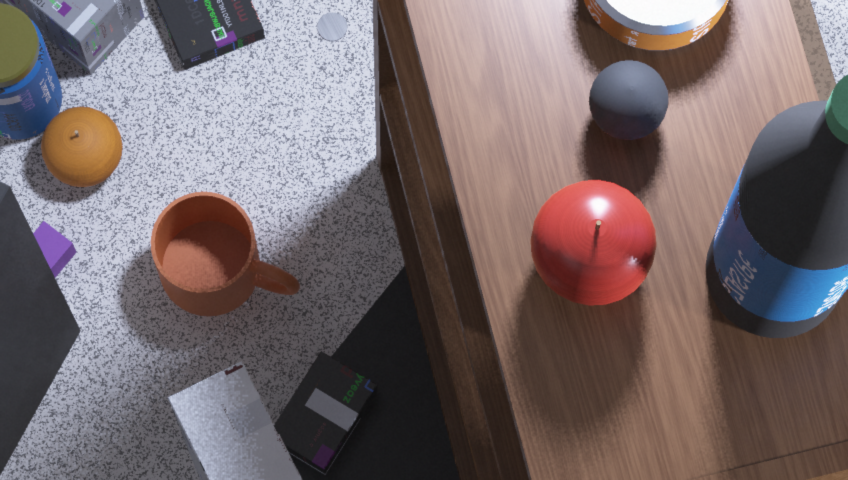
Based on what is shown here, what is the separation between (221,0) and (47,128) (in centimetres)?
17.0

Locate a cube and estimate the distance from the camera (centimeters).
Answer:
[54, 247], 208.0 centimeters

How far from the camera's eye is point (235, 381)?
1780 mm

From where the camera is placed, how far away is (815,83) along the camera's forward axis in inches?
83.06

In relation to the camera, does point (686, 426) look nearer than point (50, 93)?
Yes

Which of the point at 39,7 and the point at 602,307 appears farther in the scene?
the point at 39,7

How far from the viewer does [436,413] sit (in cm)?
207.9

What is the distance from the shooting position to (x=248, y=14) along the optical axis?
2136 mm

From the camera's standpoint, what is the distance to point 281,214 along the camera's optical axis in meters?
2.118

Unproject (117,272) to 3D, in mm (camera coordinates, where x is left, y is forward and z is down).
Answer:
(234, 2105, 25)

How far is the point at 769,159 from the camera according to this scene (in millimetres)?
1314

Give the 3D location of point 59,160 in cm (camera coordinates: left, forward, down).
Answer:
(27.4, 207.6, -6.0)

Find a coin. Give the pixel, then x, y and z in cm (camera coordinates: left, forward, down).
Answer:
[332,26], at (7.1, 215.5, -16.7)

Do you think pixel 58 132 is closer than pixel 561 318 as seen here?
No

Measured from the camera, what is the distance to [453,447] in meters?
2.057

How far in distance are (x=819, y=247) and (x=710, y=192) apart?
0.207 m

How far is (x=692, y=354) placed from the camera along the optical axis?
1500 millimetres

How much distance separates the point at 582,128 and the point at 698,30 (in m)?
0.084

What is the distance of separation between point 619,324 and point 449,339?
39.3 cm
